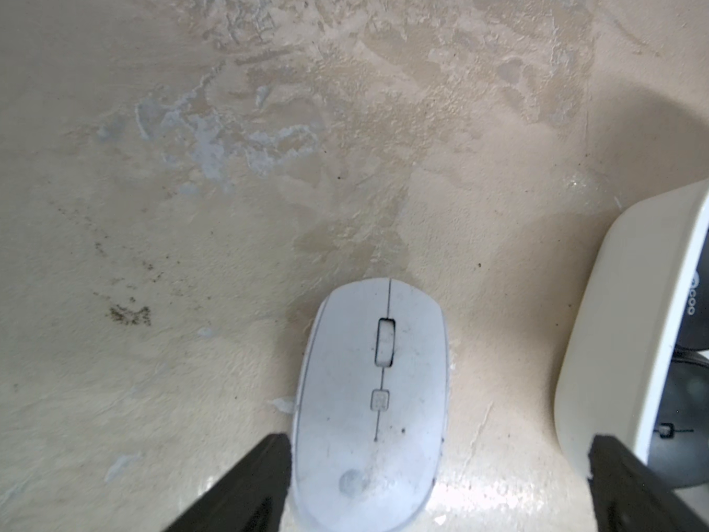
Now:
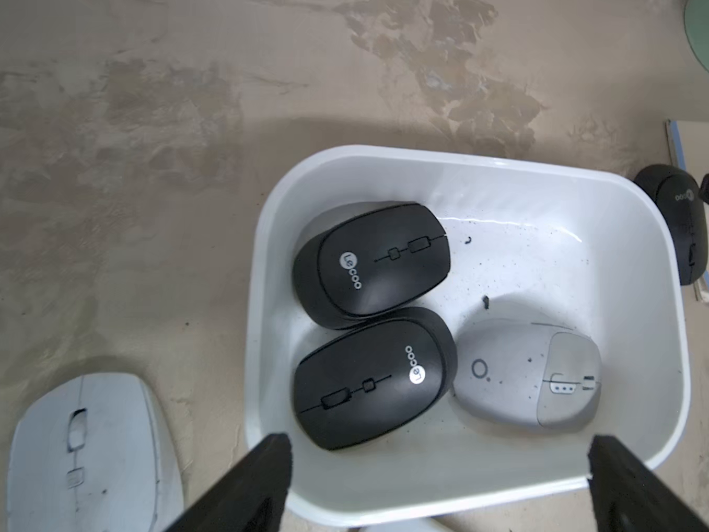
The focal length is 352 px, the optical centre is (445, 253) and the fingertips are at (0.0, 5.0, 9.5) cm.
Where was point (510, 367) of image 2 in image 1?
out of view
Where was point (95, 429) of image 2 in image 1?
[402, 350]
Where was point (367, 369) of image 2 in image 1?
[668, 411]
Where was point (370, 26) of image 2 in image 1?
out of view
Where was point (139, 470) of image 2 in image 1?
[433, 419]
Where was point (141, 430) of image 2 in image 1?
[439, 373]
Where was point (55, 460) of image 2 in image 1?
[360, 368]
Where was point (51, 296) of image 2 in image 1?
[369, 171]
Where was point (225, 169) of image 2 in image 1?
[562, 111]
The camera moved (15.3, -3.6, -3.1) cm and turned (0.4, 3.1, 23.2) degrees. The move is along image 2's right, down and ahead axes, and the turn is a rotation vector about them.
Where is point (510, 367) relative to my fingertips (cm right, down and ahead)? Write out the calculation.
Match in image 1: out of view, so can't triangulate
Depth by eye ~ 21.8 cm
Right of the camera ~ 4.0 cm
Down from the camera ~ 6.6 cm
From the fingertips = (right, down, depth) - fingertips = (4.0, 6.6, 21.8) - (0.0, 5.0, 9.5) = (4.0, 1.6, 12.3) cm
Between the fingers? no
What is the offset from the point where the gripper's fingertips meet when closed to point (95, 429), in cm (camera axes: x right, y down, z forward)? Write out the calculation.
Match in image 1: (402, 350)
Lens distortion: small
Without the rotation = (402, 350) rotated by (-0.4, -3.1, -23.2) degrees = (426, 366)
Shift in x = 426 - 95 = 331 px
Pixels from centre = 426 - 445 = -19 px
Depth = (focal length * move right - pixels from centre * move ahead) / shift = (352 * 15.3 - (-19) * (-3.1)) / 331 = (5385.6 - 58.9) / 331 = 5326.7 / 331 = 16.1 cm
Right of the camera ~ -16.0 cm
Down from the camera ~ 7.6 cm
From the fingertips = (right, down, depth) - fingertips = (-16.0, 7.6, 16.1) - (0.0, 5.0, 9.5) = (-16.0, 2.6, 6.6) cm
Between the fingers? no
